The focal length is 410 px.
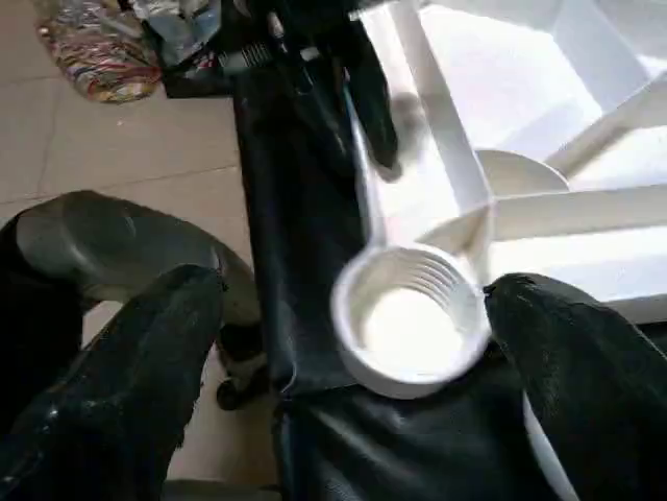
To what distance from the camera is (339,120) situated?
20.5 centimetres

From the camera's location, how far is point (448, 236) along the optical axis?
17.0cm

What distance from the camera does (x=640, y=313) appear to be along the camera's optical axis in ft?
0.52

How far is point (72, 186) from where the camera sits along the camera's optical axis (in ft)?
3.48

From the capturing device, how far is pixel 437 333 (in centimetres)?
15.0

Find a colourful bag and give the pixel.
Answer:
(95,52)

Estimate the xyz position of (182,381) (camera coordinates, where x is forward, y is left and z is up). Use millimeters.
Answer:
(78, 28, -25)

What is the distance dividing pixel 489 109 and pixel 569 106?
49mm

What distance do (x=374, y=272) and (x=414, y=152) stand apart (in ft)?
0.27

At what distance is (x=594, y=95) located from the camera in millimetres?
244

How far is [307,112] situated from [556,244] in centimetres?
13.3

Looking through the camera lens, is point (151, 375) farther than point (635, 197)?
No

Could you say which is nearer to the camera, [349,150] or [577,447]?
[577,447]

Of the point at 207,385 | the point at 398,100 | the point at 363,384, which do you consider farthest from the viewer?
the point at 207,385

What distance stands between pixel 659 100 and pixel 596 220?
107 millimetres

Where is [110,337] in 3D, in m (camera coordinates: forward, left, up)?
(0.066, 0.036, -0.014)

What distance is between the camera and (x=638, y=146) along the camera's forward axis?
21.5cm

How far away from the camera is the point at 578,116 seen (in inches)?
9.16
